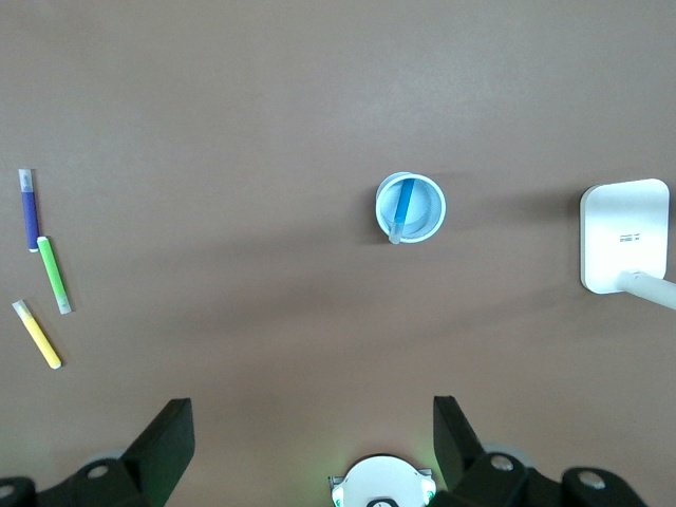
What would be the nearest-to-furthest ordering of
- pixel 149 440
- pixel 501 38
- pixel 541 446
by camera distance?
pixel 149 440 < pixel 501 38 < pixel 541 446

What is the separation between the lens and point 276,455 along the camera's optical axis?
2.430ft

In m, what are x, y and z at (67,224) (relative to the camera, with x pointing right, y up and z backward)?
(-0.443, 0.050, -0.656)

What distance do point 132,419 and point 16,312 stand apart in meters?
0.272

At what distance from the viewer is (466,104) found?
1.926 ft

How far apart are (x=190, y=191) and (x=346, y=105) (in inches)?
10.78

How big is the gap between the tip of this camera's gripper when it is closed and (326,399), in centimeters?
57.8

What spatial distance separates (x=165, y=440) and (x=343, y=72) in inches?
22.18

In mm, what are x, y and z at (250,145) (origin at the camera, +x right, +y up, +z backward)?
(-135, 166, -615)

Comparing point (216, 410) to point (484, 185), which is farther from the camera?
point (216, 410)

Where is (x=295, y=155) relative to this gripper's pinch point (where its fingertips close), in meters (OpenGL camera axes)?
(-0.057, 0.209, -0.452)

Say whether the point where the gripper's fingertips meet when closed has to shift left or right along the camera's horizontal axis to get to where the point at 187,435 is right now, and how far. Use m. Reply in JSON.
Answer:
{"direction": "left", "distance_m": 0.044}

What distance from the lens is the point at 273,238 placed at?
0.647m

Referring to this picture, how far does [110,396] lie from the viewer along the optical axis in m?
0.728

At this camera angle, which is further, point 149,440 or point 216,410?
point 216,410

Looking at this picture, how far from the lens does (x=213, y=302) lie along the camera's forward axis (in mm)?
676

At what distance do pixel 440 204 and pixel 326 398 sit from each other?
15.46 inches

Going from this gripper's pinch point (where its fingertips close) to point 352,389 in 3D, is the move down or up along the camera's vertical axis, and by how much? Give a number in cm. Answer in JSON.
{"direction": "down", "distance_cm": 17.1}

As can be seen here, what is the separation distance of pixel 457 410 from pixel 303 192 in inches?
20.62

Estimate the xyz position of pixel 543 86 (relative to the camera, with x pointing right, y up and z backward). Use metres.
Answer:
(0.289, 0.241, -0.576)

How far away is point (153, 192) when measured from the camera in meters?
0.638

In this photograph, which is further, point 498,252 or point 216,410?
point 216,410

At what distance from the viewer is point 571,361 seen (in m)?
0.671

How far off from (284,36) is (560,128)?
1.372 feet

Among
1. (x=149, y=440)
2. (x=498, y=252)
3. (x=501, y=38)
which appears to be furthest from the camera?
(x=498, y=252)

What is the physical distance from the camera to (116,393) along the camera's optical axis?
726 mm

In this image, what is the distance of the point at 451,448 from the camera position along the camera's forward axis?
0.122 m
